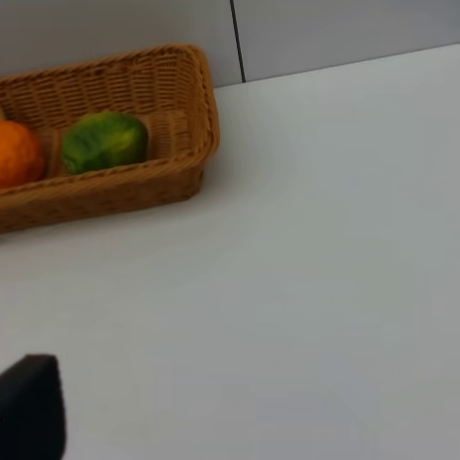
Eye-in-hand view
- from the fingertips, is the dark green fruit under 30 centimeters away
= no
